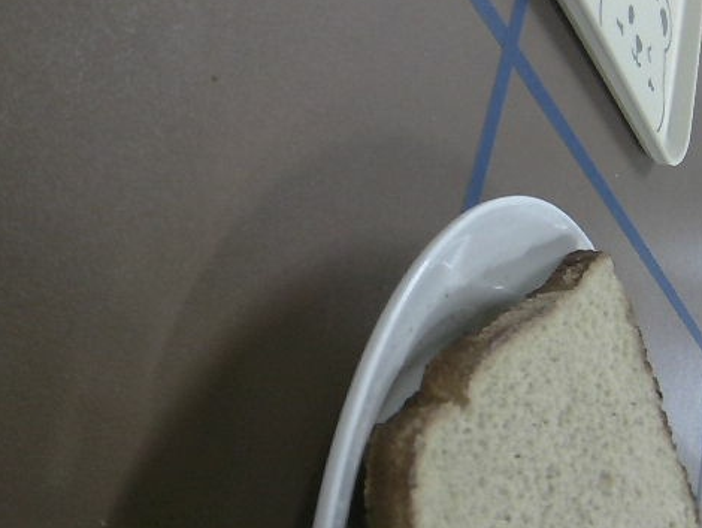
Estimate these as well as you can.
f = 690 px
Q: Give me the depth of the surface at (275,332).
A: 184mm.
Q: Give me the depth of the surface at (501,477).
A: 172mm.
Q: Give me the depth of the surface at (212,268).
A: 167mm.
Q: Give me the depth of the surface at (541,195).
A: 312mm.
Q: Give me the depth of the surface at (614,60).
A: 342mm.
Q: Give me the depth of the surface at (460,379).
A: 167mm.
